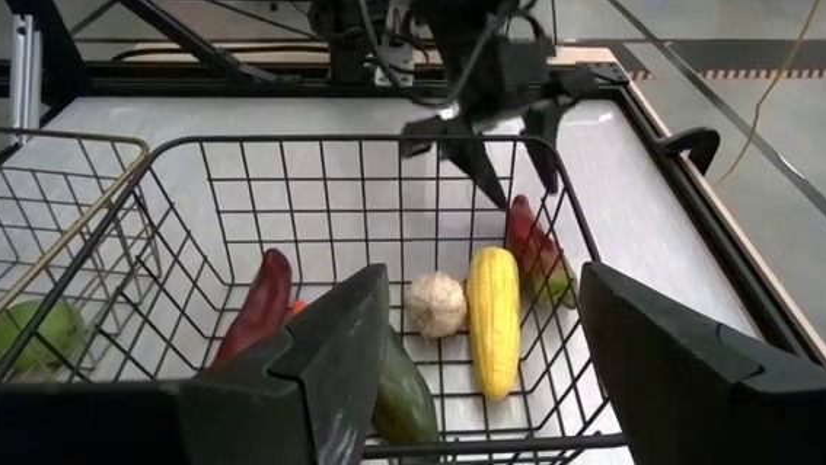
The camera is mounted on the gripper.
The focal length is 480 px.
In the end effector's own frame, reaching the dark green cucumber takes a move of 3.4 centimeters to the left, 17.3 centimeters down and 13.2 centimeters forward.
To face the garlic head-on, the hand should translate 1.3 centimeters to the left and 13.0 centimeters down.
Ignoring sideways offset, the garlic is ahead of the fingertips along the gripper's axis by 19.7 centimeters.
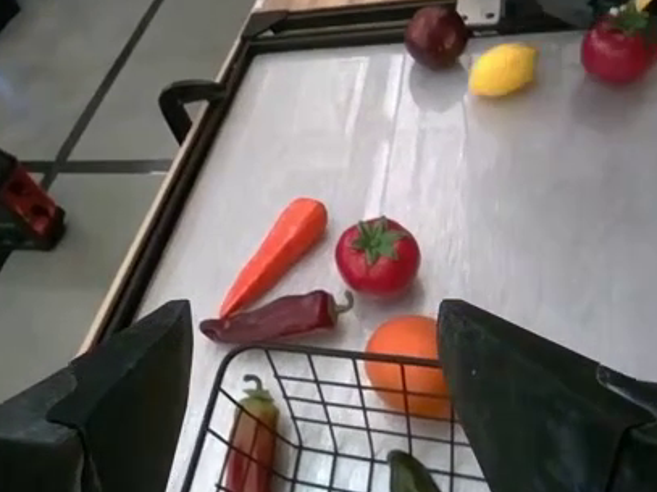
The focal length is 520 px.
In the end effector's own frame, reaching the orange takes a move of 8.5 centimeters to the right, 13.8 centimeters down and 22.7 centimeters forward.
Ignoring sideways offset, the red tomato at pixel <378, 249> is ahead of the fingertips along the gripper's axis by 30.2 centimeters.
